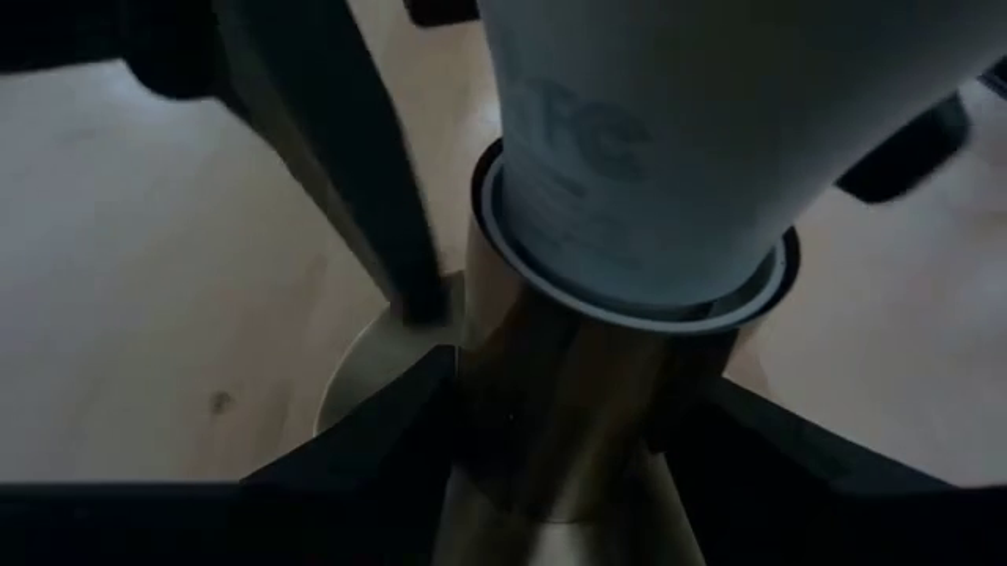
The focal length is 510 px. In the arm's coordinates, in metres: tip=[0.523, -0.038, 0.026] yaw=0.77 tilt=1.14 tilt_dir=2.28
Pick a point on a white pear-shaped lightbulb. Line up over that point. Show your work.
White pear-shaped lightbulb: pixel (631, 158)
Going straight down, the gripper lands at: (535, 432)
Offset right in the picture ≈ -0.007 m (as if seen from straight overhead; perspective puts the point's pixel right of the landing spot)
Offset up in the picture ≈ -0.021 m (as if seen from straight overhead; perspective puts the point's pixel above the landing spot)
Picture right, in the arm's axes = (cos(yaw), sin(yaw)) = (cos(0.77), sin(0.77)) = (0.718, 0.696)
Picture up, in the arm's axes = (-sin(yaw), cos(yaw)) = (-0.696, 0.718)
Move = offset right × picture right + offset up × picture up = -0.007 × (0.718, 0.696) + (-0.021) × (-0.696, 0.718) = (0.010, -0.020) m
Target = tip + move = (0.523, -0.038) + (0.010, -0.020) = (0.533, -0.058) m
Length of the move = √(0.010² + (-0.020)²) = 0.022 m
Lined up already (within 0.02 m)? 0.022 ≥ 0.02, so no
